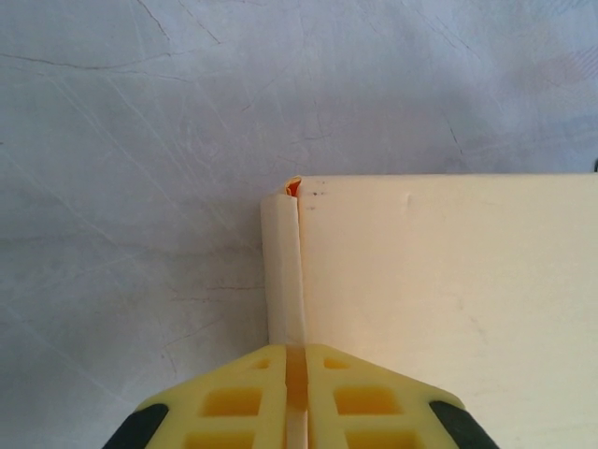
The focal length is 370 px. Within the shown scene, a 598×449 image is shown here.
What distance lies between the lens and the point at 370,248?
0.374 feet

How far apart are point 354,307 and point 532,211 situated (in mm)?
85

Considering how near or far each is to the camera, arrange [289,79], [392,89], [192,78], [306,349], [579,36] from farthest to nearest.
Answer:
[579,36] → [392,89] → [289,79] → [192,78] → [306,349]

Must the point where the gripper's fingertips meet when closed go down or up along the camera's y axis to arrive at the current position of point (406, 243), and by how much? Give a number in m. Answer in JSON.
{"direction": "up", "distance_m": 0.029}

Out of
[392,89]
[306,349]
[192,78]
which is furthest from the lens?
[392,89]

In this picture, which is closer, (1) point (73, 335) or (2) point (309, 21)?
(1) point (73, 335)

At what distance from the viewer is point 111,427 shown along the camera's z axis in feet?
0.328

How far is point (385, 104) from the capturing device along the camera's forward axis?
0.171m

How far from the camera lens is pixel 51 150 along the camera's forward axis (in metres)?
0.092

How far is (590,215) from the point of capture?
149 millimetres

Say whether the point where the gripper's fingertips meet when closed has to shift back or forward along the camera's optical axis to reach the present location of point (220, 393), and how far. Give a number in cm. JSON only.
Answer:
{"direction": "back", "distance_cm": 2.2}

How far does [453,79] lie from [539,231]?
108mm

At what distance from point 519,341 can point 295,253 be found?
9.7 cm

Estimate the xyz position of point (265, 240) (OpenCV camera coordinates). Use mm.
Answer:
(-9, 5, 122)

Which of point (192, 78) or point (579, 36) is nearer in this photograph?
point (192, 78)

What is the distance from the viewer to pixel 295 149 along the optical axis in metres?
0.139

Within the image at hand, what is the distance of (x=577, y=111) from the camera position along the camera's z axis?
33.5 cm

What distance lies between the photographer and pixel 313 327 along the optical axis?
0.352 ft

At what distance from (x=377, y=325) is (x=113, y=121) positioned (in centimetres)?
9.8

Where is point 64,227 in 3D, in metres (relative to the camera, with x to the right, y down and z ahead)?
(-0.059, 0.001, 0.094)

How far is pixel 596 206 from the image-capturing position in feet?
0.488

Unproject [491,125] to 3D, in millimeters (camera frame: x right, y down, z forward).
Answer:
(127, -64, 234)

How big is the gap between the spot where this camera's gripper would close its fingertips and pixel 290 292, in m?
0.019

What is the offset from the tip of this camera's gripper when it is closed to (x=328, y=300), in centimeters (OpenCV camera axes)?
(1.0, -1.3, 1.6)

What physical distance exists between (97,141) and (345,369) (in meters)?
0.086

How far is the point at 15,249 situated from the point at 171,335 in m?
0.047

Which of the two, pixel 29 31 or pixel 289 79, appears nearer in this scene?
pixel 29 31
